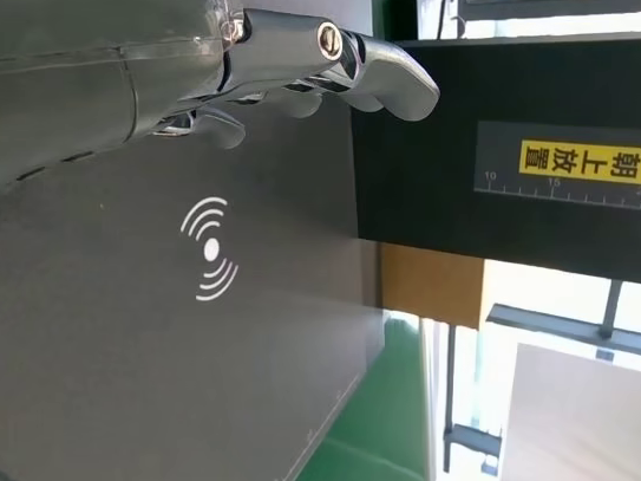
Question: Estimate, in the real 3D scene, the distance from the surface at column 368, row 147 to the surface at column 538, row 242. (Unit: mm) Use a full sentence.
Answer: The direct distance between the surface at column 368, row 147 and the surface at column 538, row 242 works out to 132 millimeters.

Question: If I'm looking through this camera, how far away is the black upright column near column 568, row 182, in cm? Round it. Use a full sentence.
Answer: The z-distance from the camera to the black upright column near column 568, row 182 is 31 centimeters.

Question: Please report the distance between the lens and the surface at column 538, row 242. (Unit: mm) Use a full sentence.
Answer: The range from the camera to the surface at column 538, row 242 is 339 millimeters.

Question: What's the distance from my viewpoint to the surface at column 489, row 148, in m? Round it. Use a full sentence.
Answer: The range from the camera to the surface at column 489, row 148 is 0.33 meters.

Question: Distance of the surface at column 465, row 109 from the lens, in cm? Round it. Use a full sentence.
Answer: The surface at column 465, row 109 appears at a camera distance of 33 centimeters.

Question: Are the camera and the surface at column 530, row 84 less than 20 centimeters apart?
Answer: No.

